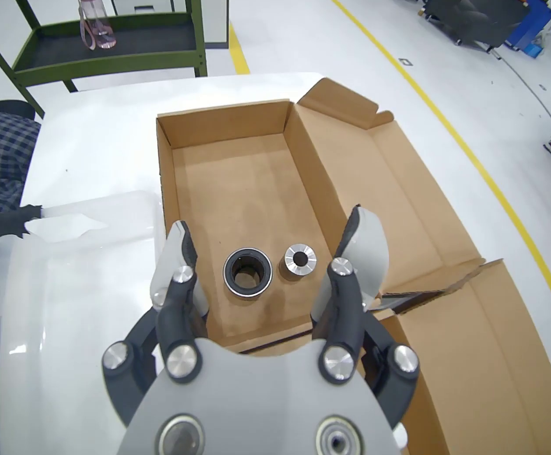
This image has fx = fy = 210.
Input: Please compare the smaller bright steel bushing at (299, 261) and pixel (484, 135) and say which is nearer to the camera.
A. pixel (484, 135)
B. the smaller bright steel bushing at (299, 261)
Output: B.
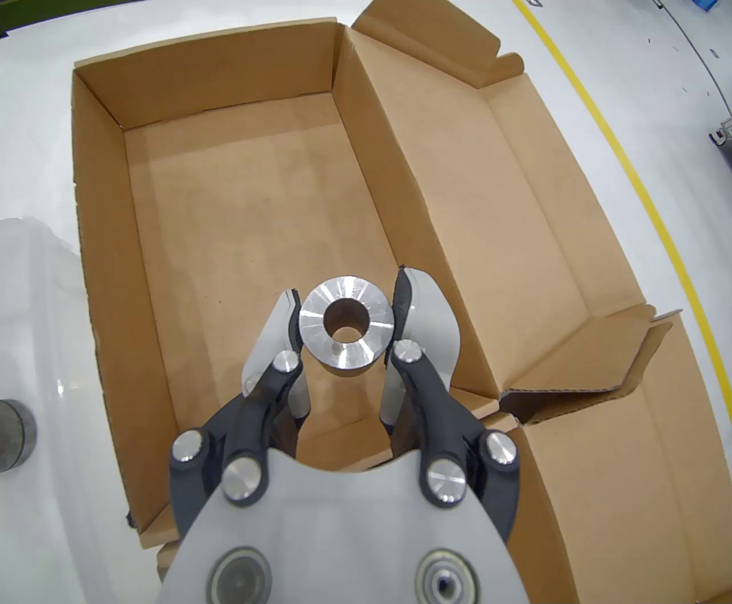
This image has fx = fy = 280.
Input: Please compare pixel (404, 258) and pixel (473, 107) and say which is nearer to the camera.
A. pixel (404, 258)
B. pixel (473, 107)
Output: A.
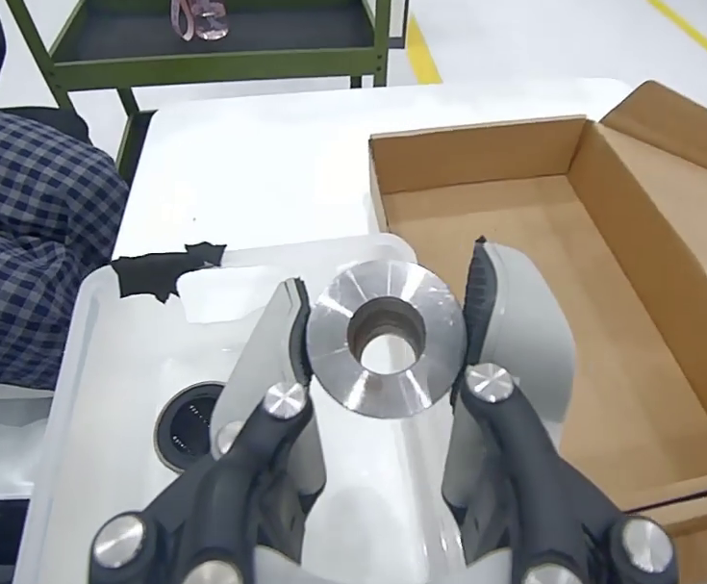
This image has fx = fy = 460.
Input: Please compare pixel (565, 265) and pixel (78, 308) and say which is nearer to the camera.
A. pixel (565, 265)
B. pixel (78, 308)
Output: B.
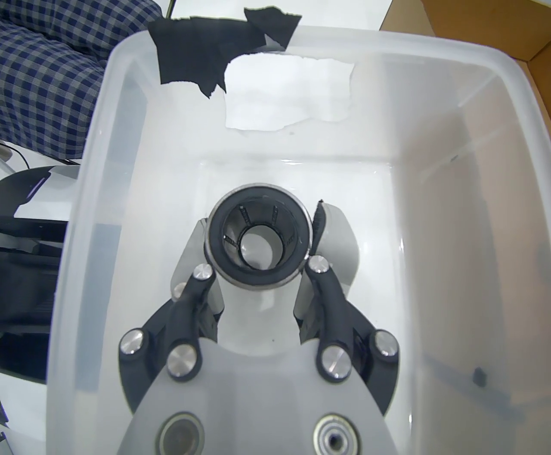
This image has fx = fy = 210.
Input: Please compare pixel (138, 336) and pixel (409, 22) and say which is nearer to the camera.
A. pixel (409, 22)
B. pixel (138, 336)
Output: B.
